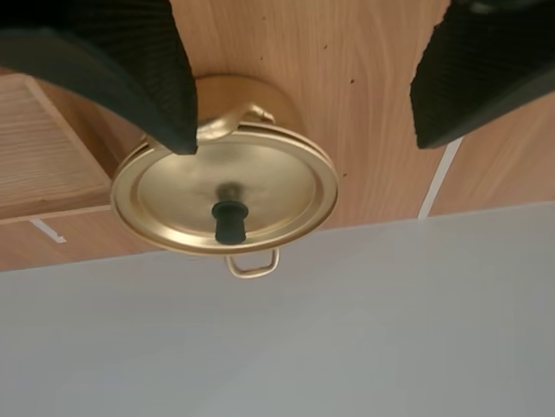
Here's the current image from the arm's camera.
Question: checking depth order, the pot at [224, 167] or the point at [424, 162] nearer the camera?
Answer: the pot at [224, 167]

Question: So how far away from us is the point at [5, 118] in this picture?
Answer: roughly 279 millimetres

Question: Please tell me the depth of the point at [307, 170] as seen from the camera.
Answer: roughly 274 millimetres

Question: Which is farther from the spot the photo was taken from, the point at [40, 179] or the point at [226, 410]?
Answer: the point at [226, 410]

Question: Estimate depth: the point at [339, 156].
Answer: roughly 378 millimetres

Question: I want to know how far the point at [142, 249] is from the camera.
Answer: roughly 504 millimetres

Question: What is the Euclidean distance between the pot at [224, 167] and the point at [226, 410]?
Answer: roughly 289 millimetres

